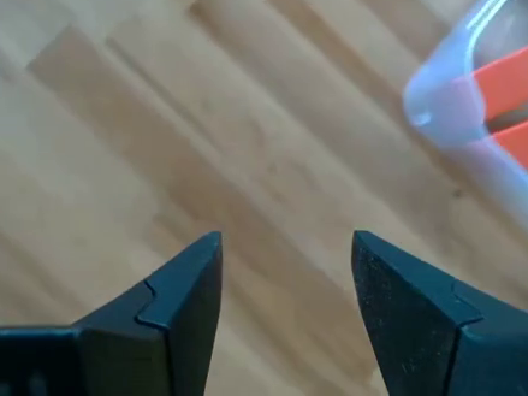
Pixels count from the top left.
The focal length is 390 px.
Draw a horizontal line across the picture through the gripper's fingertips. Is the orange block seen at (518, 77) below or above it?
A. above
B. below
A. above

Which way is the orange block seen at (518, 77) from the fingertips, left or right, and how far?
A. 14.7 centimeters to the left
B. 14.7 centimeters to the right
B. 14.7 centimeters to the right

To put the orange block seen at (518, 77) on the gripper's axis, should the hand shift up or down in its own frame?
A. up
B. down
A. up

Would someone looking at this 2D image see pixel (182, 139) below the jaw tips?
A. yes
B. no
B. no

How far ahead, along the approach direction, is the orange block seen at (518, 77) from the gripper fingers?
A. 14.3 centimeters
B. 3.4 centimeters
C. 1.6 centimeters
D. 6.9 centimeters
A. 14.3 centimeters

